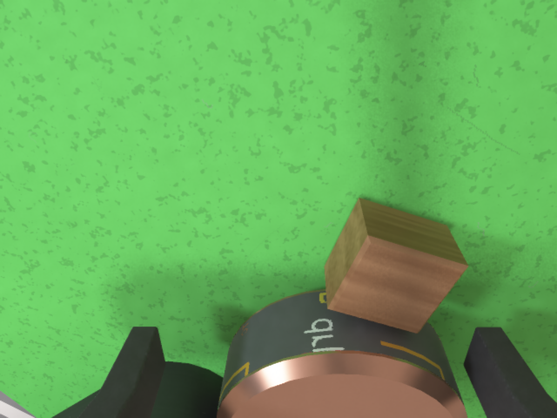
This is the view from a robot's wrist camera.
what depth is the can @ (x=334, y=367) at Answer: By my estimate, the can @ (x=334, y=367) is 119 mm from the camera.
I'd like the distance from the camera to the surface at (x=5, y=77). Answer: The surface at (x=5, y=77) is at a depth of 113 mm.
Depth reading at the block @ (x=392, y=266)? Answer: In camera coordinates, the block @ (x=392, y=266) has a depth of 113 mm.
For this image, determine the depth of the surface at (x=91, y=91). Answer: The camera is separated from the surface at (x=91, y=91) by 114 mm.
